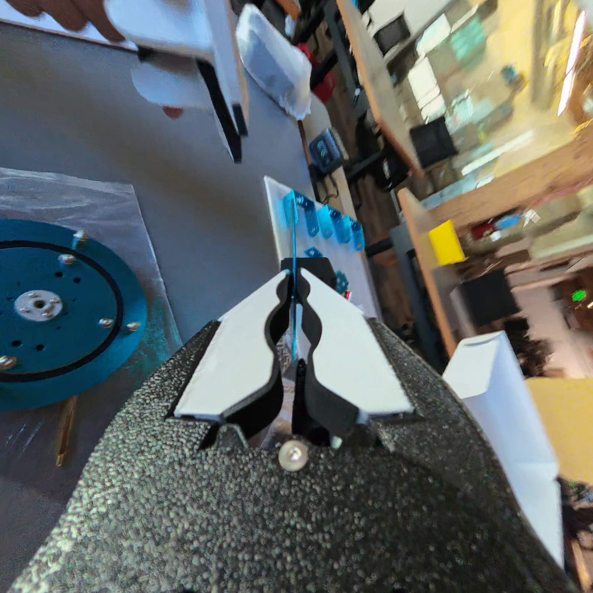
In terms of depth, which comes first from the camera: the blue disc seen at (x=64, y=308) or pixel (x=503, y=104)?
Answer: the blue disc seen at (x=64, y=308)
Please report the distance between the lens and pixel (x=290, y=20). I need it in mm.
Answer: 2236 millimeters
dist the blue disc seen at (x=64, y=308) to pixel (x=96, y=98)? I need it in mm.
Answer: 227 millimeters
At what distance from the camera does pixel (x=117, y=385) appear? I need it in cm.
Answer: 19.5 centimeters
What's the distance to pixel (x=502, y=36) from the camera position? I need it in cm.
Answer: 334.6 centimeters
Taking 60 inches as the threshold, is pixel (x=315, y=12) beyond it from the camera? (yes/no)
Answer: yes
